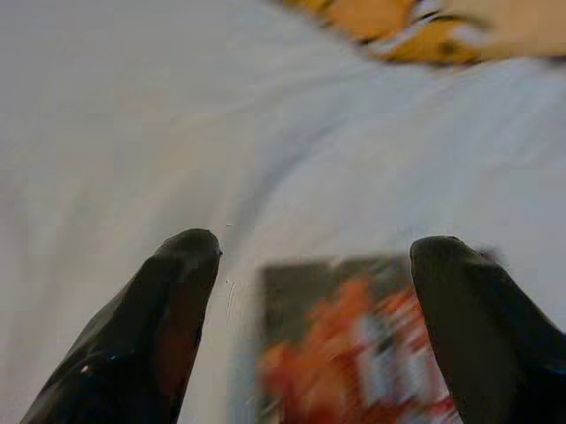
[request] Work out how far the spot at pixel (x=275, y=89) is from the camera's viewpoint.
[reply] ~0.339 meters.
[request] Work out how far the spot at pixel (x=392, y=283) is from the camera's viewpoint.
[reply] ~0.215 meters.
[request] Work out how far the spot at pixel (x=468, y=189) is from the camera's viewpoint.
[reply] ~0.255 meters.
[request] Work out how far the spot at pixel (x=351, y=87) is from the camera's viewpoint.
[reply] ~0.332 meters.
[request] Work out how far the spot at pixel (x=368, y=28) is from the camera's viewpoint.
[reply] ~0.378 meters.
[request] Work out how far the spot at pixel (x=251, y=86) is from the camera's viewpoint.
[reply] ~0.347 meters.
